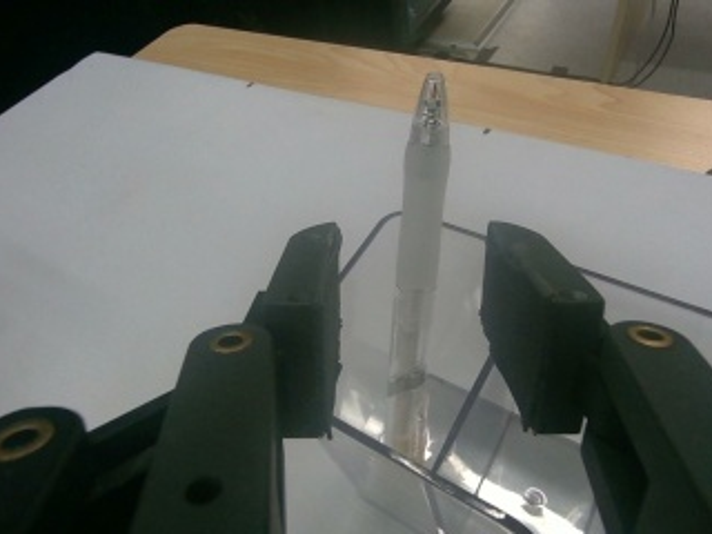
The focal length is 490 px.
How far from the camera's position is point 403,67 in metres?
0.41

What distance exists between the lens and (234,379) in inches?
2.54

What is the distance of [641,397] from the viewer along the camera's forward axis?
0.06 meters

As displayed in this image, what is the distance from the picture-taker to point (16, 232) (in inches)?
13.05

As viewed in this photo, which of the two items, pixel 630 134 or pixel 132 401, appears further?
pixel 630 134

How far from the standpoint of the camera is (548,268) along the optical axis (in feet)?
0.27

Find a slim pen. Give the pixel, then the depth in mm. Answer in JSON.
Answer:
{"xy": [423, 212], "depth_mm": 121}

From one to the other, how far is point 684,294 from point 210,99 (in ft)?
1.16

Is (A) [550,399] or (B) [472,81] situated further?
(B) [472,81]

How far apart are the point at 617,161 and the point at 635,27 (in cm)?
141.7

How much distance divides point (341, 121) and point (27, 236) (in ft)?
0.73

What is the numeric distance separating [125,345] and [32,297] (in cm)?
8.2

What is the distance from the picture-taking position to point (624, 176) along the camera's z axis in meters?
0.27

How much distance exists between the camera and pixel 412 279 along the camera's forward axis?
13.2 cm

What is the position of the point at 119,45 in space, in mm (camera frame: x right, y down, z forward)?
(-506, -475, 1053)

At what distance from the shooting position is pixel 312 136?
0.34 meters

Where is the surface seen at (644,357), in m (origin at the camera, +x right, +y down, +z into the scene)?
(0.041, 0.013, 0.066)

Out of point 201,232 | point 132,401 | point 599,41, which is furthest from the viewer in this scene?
point 599,41

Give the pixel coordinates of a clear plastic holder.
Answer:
(486, 446)
